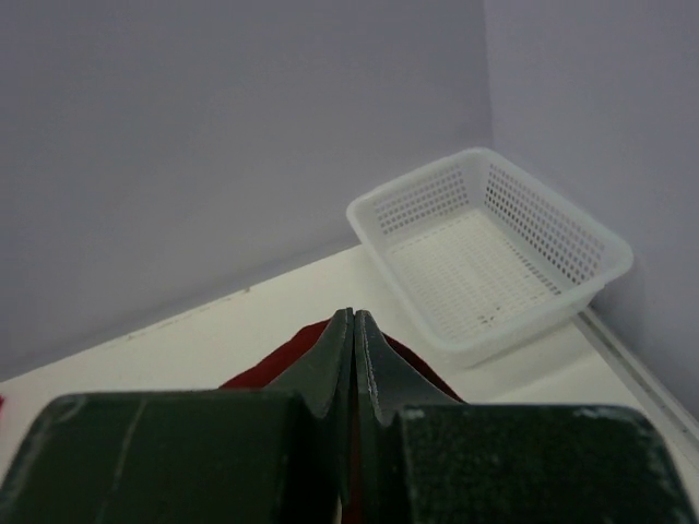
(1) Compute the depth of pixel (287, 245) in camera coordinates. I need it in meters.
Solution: approximately 0.784 m
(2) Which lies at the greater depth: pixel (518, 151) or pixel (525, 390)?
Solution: pixel (518, 151)
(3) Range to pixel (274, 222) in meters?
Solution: approximately 0.750 m
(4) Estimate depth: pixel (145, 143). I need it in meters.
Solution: approximately 0.619 m
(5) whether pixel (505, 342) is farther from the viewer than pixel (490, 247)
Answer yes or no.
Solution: no
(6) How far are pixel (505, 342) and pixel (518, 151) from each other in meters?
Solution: approximately 0.322 m
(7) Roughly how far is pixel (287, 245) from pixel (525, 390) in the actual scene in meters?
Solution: approximately 0.467 m
